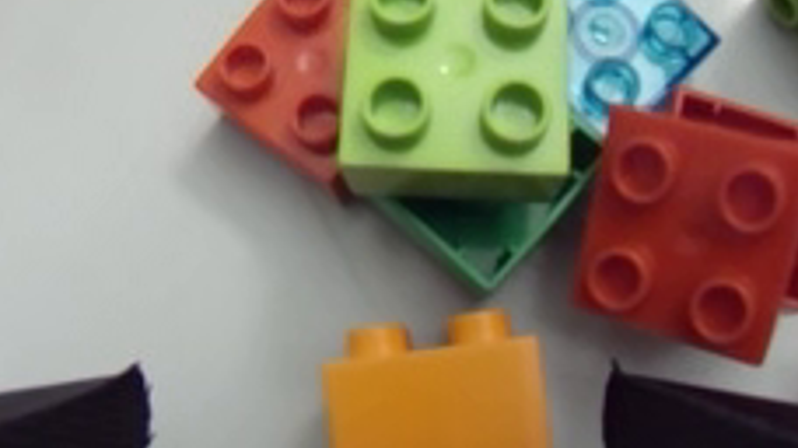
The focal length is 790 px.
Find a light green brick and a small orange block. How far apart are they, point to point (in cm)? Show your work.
Light green brick: pixel (456, 71), depth: about 10.8 cm
Small orange block: pixel (435, 400), depth: about 11.0 cm
Offset in the image plane: about 4.6 cm
Depth offset = 11.0 - 10.8 = 0.2 cm
Straight-line distance = sqrt(offset in the image plane^2 + depth offset^2) = sqrt(4.6^2 + 0.2^2) = 4.6 cm
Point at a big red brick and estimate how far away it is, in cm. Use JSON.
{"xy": [708, 218], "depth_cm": 10.4}
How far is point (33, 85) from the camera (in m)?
0.161
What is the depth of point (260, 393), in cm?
14.3
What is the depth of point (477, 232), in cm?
12.8
